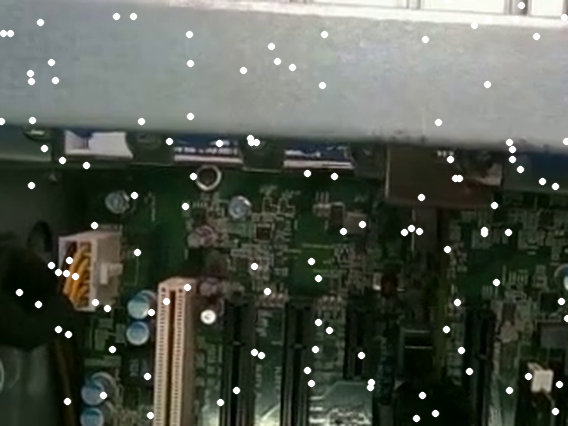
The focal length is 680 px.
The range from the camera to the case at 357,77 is 3 inches.
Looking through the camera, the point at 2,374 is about 8 inches away.
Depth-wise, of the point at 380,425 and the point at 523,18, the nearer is the point at 523,18.
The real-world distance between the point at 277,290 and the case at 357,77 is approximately 6 inches.
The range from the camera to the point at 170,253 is 10 inches.
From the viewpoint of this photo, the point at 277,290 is 9 inches away.
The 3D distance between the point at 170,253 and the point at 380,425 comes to 4 inches.
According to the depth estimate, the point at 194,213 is 9 inches from the camera.
